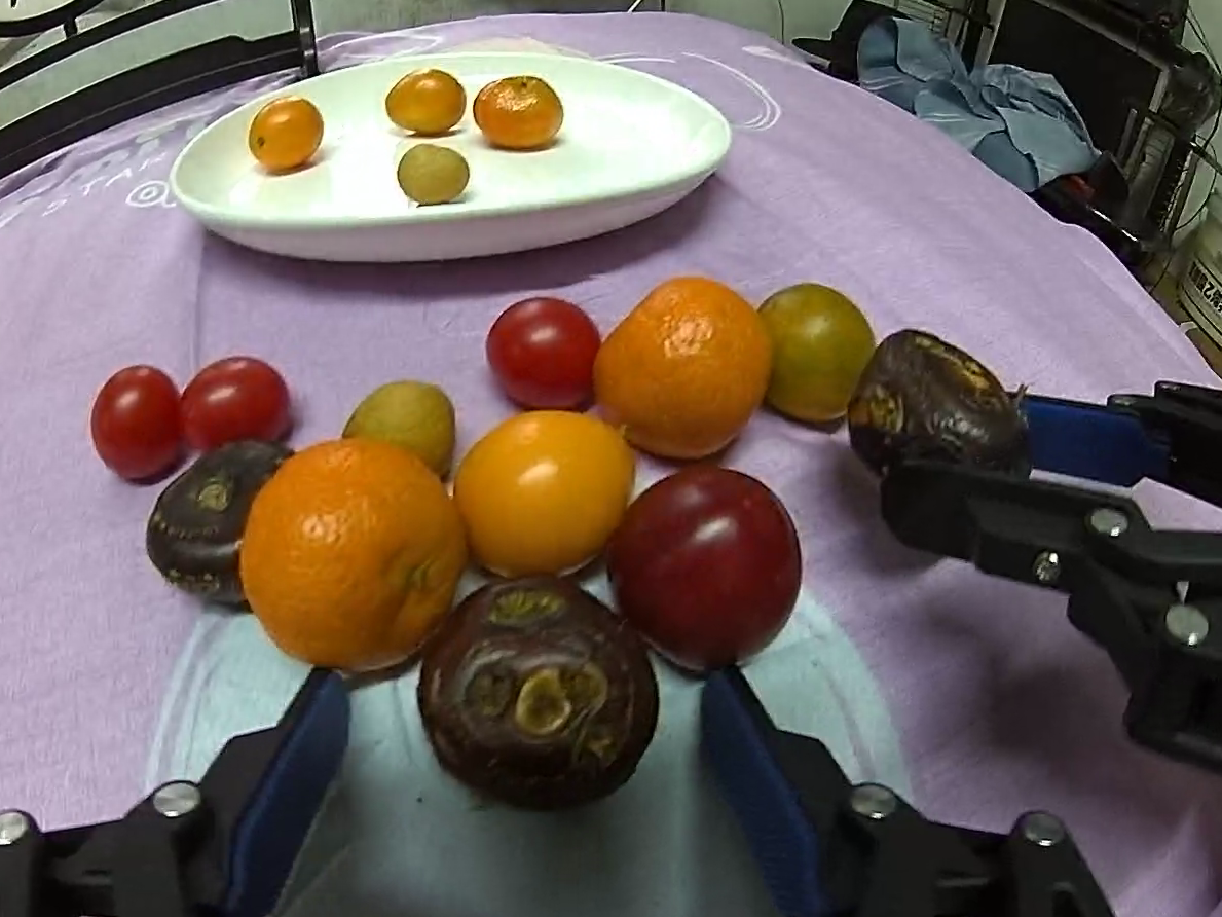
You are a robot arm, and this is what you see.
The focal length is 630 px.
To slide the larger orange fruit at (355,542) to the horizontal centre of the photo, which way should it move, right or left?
right
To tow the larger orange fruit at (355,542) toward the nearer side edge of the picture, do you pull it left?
yes
